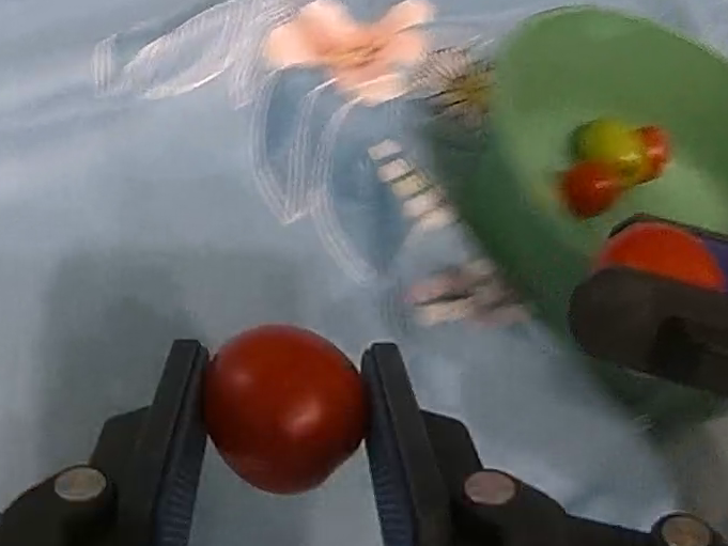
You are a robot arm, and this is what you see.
### After swapping the red tomato at (x=282, y=398) with the green fruit at (x=609, y=142), is the green fruit at (x=609, y=142) on the right or left side of the red tomato at (x=282, y=398), as seen by the camera?
left

### To centre the green fruit at (x=609, y=142), which direction would be counterproductive to pan, left or right?
left

### If the robot must leave behind whichever item appears nearer the top of the photo, which of the red tomato at (x=282, y=398) or the green fruit at (x=609, y=142) does it take?
the red tomato

### Would the red tomato at (x=282, y=398) need a longer hook than the green fruit at (x=609, y=142) to pull it in to the camera?
no

